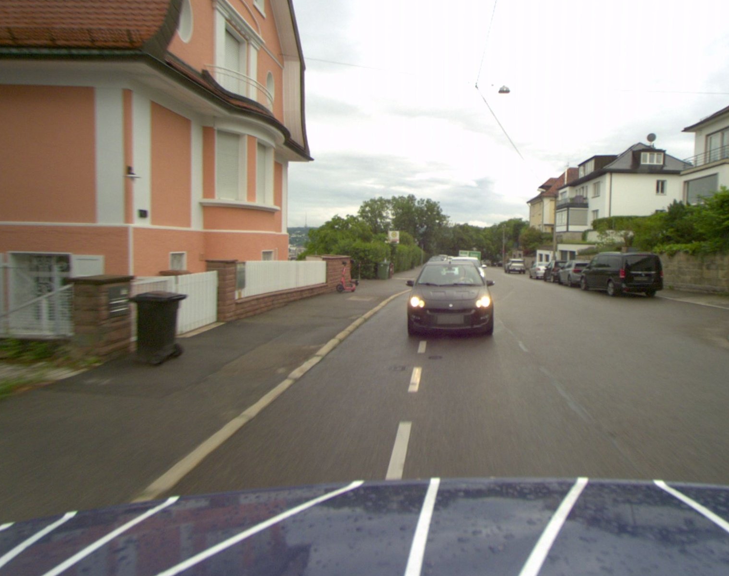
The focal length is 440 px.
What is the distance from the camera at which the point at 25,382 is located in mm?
5892

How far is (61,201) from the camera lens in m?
9.65

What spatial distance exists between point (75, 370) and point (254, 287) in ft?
16.2

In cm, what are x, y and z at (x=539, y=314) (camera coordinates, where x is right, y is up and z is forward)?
(524, -79, 1225)

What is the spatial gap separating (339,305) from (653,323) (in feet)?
29.3

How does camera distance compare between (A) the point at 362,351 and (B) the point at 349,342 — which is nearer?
(A) the point at 362,351

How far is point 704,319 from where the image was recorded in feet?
35.9

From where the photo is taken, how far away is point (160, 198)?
1048 cm

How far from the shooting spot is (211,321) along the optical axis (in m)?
9.11

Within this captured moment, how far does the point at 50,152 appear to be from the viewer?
376 inches

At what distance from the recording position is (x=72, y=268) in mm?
11707

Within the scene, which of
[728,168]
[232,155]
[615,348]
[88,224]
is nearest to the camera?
[615,348]

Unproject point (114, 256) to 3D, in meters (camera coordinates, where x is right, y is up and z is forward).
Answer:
(-4.78, 0.65, 9.54)

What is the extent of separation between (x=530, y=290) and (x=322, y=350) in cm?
1596

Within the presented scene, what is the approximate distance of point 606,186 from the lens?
1682 inches

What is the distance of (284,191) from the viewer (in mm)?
17605

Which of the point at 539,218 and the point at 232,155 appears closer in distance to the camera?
the point at 232,155

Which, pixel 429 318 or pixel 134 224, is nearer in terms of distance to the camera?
pixel 429 318

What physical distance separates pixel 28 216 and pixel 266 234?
533 centimetres

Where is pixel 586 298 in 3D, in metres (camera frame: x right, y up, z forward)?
(9.33, -0.48, 16.94)

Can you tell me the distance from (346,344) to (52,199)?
6.49 m

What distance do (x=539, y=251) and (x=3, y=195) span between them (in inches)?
1958

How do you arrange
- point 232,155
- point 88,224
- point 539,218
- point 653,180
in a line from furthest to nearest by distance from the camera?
1. point 539,218
2. point 653,180
3. point 232,155
4. point 88,224
